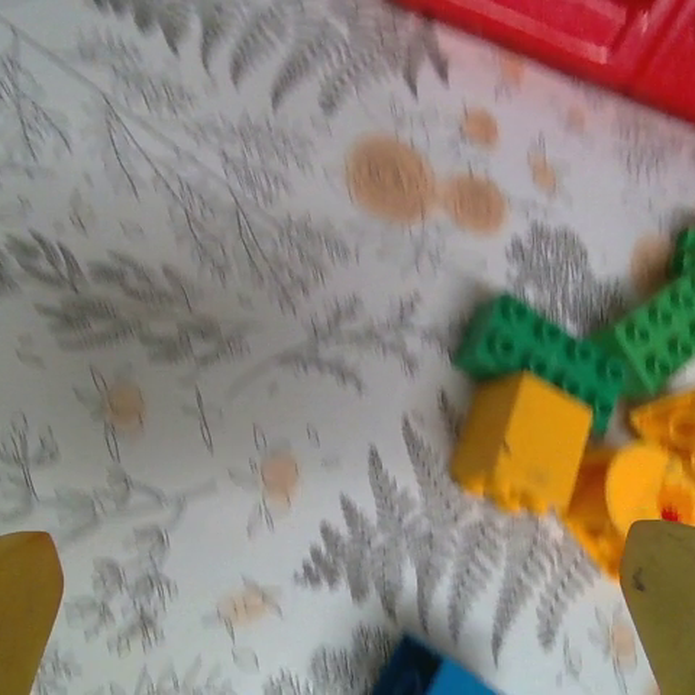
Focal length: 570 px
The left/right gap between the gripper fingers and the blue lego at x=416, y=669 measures 2.6 cm to the right.
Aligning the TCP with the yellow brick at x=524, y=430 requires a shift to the right.
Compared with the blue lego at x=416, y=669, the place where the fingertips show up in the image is higher.
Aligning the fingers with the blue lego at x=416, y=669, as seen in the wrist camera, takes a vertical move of 10.2 cm down.
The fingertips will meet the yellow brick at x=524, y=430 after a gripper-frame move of 6.6 cm to the right, 4.0 cm down and 9.5 cm forward.
